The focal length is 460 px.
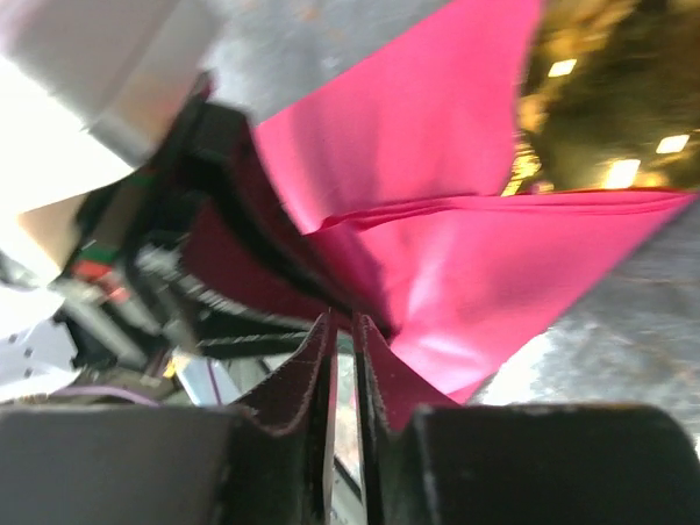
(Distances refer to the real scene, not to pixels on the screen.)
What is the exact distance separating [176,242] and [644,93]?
0.369 ft

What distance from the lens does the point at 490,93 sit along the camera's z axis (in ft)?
0.388

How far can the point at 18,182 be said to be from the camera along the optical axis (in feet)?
0.298

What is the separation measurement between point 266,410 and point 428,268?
99mm

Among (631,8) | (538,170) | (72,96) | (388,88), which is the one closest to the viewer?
(72,96)

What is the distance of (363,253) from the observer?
0.194m

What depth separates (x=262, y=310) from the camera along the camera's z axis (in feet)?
0.493

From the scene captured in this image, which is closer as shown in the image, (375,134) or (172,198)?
(172,198)

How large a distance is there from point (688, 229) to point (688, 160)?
1.5cm

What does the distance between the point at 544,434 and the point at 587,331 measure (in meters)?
0.105

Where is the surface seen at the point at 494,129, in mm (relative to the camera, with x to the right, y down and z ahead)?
(39, -36, 121)

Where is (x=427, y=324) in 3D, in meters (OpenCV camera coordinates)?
(0.029, 0.024, 0.172)

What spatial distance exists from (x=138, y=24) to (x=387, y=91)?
0.092 metres

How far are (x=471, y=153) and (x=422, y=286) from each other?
0.056 meters

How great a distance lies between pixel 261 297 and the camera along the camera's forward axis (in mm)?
152

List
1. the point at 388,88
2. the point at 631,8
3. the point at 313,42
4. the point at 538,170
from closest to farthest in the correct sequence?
the point at 631,8 < the point at 538,170 < the point at 388,88 < the point at 313,42

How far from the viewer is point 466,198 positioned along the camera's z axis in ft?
0.449

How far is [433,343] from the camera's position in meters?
0.174

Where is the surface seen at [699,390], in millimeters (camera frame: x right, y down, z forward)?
(82, 30, 105)

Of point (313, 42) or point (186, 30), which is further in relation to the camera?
point (313, 42)

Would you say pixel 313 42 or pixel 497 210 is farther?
pixel 313 42

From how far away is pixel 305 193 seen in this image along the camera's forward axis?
223 mm

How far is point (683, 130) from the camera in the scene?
0.088 metres
